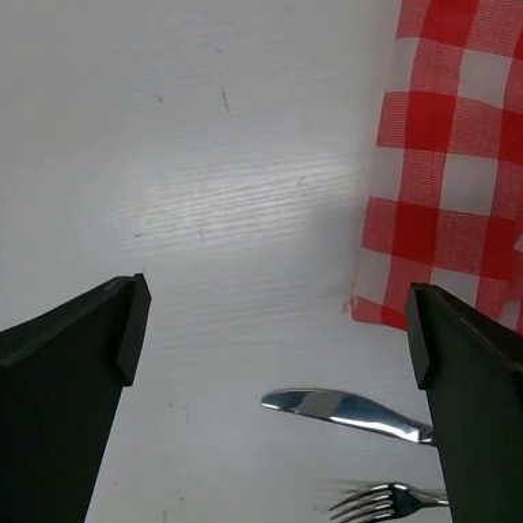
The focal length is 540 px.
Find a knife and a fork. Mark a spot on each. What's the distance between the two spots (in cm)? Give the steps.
Knife: pixel (341, 408), depth ≈ 36.7 cm
Fork: pixel (390, 500), depth ≈ 37.1 cm
Gap in the image plane ≈ 7.5 cm
Depth gap = 37.1 − 36.7 = 0.4 cm
Total distance = √(gap in the image plane² + depth gap²) = √(7.5² + 0.4²) = 7.5 cm
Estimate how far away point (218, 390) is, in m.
0.380
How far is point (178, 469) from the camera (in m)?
0.392
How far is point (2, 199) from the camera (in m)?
0.389
